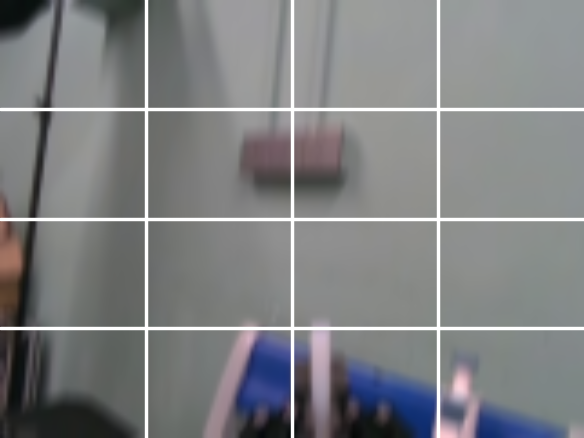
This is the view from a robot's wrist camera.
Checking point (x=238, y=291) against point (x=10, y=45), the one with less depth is point (x=238, y=291).
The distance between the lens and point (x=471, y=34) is 687 millimeters.
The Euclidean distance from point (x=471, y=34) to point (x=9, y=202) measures 2076 millimeters.
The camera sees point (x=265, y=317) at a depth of 917 millimeters.
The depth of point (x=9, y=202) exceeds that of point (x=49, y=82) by 925 millimeters.
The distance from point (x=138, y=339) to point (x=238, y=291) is 432 millimeters.
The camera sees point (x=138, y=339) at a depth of 1213 millimeters.
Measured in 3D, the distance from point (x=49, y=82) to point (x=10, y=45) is 1459 millimeters.
